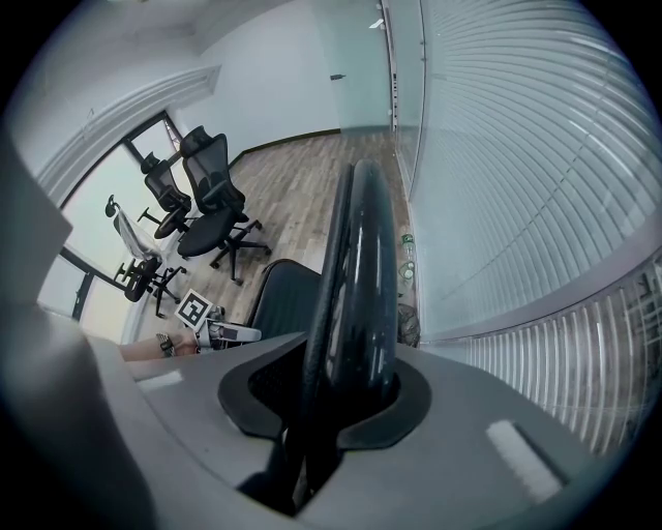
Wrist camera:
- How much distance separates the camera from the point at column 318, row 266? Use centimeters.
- 110 cm.
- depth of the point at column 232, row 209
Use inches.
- 36 in.
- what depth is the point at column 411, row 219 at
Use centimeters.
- 112 cm.
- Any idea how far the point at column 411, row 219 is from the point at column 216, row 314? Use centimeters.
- 127 cm.
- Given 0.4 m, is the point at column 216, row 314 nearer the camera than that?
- Yes.
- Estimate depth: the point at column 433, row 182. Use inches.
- 26 in.
